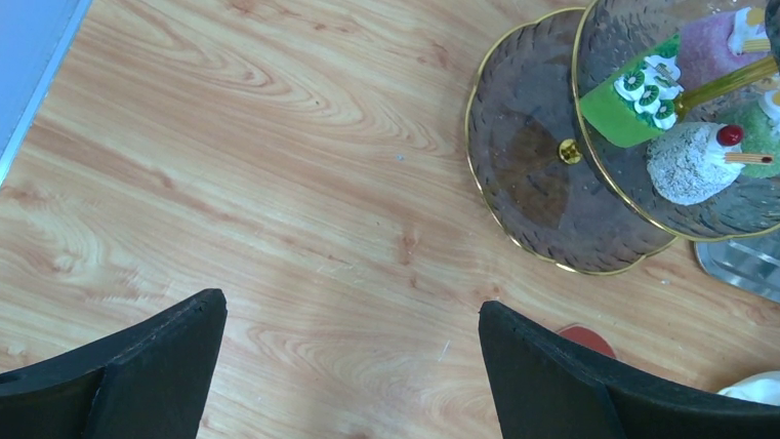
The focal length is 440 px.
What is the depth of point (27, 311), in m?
0.341
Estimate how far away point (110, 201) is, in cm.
35.5
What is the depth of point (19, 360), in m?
0.338
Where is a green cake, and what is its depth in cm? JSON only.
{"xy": [627, 108], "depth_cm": 26.9}
